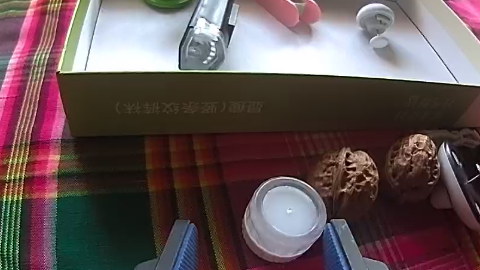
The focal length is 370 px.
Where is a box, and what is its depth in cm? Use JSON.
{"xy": [285, 100], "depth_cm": 15.0}
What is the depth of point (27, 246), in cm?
10.9
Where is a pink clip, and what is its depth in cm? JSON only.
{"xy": [286, 0], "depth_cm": 21.5}
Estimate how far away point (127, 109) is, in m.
0.136
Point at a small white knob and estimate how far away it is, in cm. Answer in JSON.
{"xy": [375, 22], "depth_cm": 22.8}
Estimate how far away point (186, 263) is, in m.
0.099
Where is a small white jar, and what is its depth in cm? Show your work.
Location: (286, 218)
Endpoints: (251, 250), (313, 188)
Apparent size = sqrt((313 - 251)^2 + (250 - 188)^2) = 88 px
True size ≈ 3.1 cm
Depth = focal length * true size / apparent size = 370 * 3.1 / 88 = 13.0 cm
